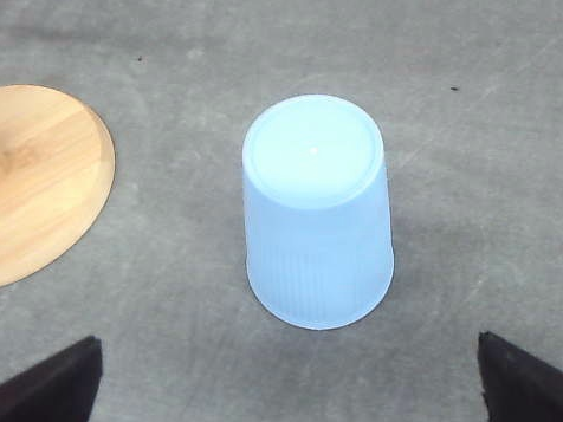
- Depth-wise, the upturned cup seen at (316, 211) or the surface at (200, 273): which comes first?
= upturned cup seen at (316, 211)
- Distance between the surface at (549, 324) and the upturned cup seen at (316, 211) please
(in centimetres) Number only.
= 15.9
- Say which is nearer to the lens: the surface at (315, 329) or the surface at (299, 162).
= surface at (299, 162)
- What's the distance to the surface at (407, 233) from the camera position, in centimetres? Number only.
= 31.2
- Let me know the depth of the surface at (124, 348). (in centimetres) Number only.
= 29.2
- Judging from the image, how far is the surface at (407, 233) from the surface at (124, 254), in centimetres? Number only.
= 16.8
